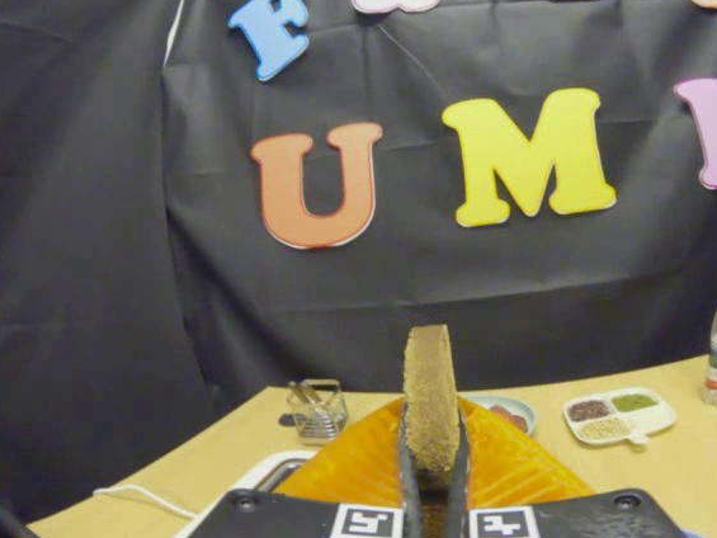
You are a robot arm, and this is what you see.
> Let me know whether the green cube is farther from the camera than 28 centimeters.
not in this picture
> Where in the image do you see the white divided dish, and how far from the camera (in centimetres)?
(618, 415), 50.2 centimeters
